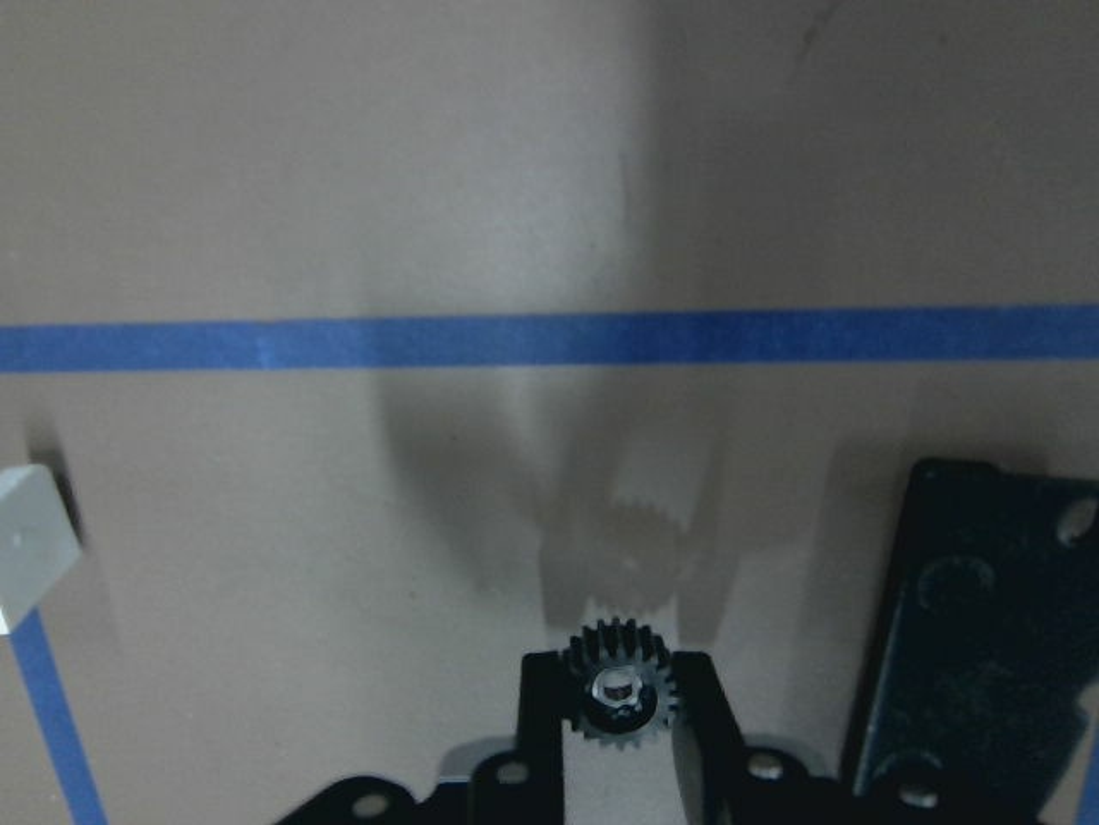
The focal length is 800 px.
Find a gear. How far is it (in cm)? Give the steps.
Pixel: (620, 662)
Endpoints: (613, 619), (628, 742)
Size in the image = √((628 − 613)² + (742 − 619)²) = 124 px
Actual size ≈ 2.3 cm
Depth = focal length × actual size / size in the image = 800 × 2.3 / 124 = 14.8 cm
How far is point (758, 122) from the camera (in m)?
0.128
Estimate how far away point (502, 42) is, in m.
0.127
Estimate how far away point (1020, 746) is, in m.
0.156
